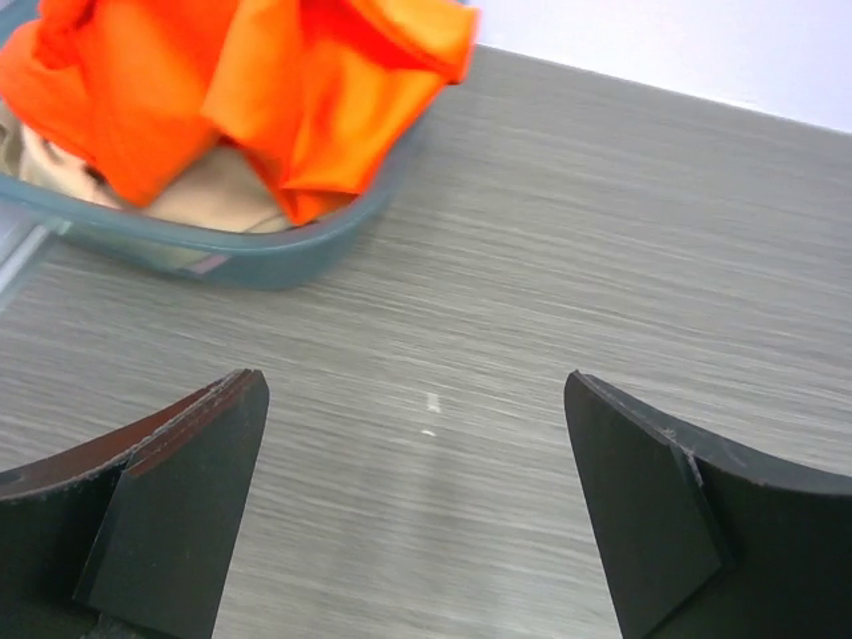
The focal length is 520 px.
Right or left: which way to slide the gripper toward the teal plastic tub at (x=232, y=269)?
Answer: left
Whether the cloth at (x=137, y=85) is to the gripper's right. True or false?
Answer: false
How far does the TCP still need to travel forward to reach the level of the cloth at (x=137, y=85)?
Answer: approximately 158 mm
